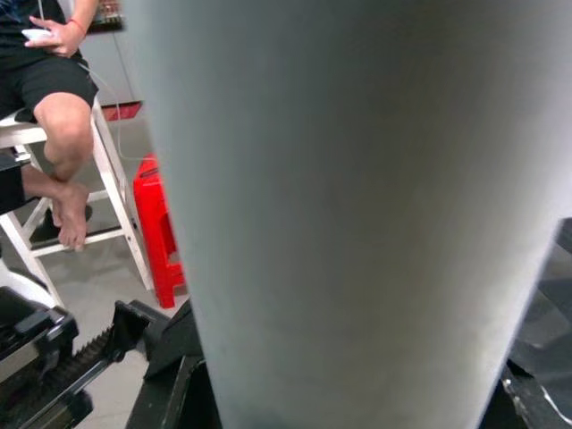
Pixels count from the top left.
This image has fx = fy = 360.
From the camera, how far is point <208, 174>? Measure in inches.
1.9 in
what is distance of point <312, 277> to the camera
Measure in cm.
5.0 cm
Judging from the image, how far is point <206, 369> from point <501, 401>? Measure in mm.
51 mm
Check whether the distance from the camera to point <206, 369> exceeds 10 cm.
nope
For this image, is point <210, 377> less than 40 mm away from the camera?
nope
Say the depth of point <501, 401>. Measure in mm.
61 mm
